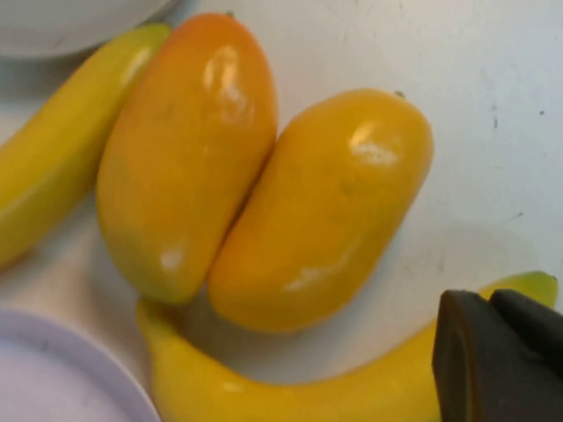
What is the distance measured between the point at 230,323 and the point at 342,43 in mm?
153

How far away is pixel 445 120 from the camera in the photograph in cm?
26.6

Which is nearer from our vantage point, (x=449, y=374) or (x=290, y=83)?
(x=449, y=374)

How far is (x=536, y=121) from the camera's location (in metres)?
0.265

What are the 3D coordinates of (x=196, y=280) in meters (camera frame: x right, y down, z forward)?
(-0.034, 0.026, 0.225)

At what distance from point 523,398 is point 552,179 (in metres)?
0.219

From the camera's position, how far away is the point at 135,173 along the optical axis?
8.46 inches

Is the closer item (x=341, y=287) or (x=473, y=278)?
(x=341, y=287)

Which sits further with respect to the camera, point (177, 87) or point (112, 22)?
point (112, 22)

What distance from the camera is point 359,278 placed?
8.66 inches

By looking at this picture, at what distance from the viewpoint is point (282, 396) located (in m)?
0.212

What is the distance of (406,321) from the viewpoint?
0.250 meters

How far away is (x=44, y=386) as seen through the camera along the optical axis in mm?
245

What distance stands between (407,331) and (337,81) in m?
0.129

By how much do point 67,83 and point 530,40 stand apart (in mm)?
230

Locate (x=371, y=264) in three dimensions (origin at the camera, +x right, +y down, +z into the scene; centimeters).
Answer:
(3.9, 1.9, 22.2)

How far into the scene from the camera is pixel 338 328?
0.250 m
